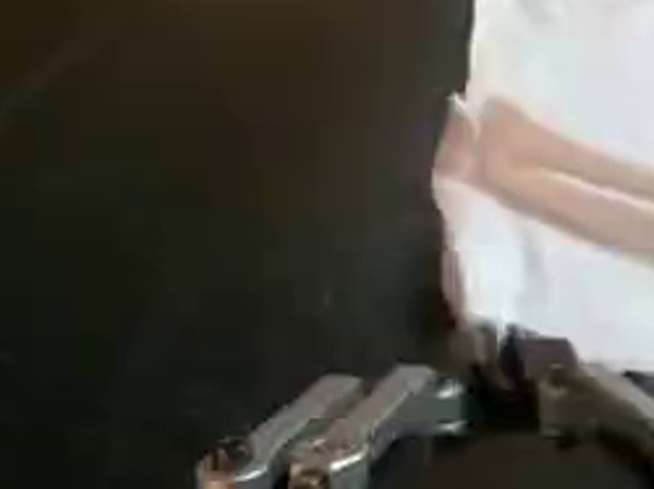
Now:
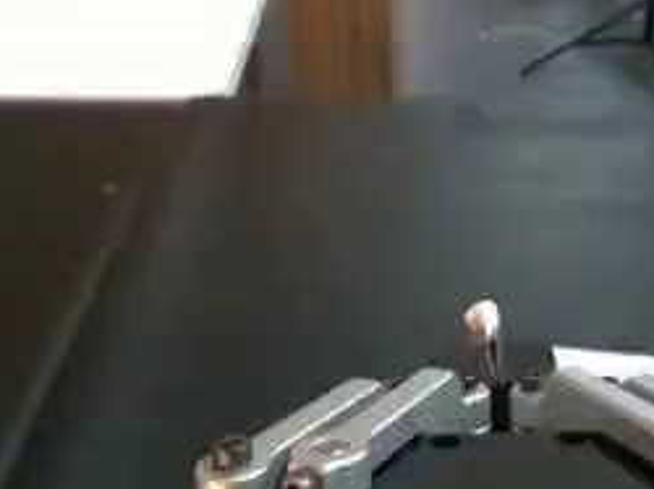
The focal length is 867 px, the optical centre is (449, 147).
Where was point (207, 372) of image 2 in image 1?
[210, 99]
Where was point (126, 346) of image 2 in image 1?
[129, 69]
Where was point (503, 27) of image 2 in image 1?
hidden
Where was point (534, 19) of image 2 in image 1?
hidden
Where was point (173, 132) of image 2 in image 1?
out of view
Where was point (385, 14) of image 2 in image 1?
out of view
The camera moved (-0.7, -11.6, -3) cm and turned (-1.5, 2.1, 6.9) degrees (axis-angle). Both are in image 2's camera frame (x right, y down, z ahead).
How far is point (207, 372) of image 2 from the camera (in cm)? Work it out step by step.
In image 1: (210, 99)
Lens distortion: small
With the camera's turn undone = (210, 99) rotated by (1.5, -2.1, -6.9) degrees = (170, 107)
Disparity in y = 107 - 372 = -265 px
Pixels from centre = 107 - 147 = -40 px
Depth = (focal length × move down - pixels from centre × move ahead) / disparity = (867 × (-11.6) - (-40) × (-3)) / (-265) = (-10057.2 - 120) / (-265) = -10177.2 / (-265) = 38.4 cm
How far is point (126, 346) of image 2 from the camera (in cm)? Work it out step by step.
In image 1: (129, 69)
Lens distortion: small
With the camera's turn undone = (129, 69) rotated by (1.5, -2.1, -6.9) degrees = (83, 86)
Disparity in y = 86 - 346 = -260 px
Pixels from centre = 86 - 147 = -61 px
Depth = (focal length × move down - pixels from centre × move ahead) / disparity = (867 × (-11.6) - (-61) × (-3)) / (-260) = (-10057.2 - 183) / (-260) = -10240.2 / (-260) = 39.4 cm
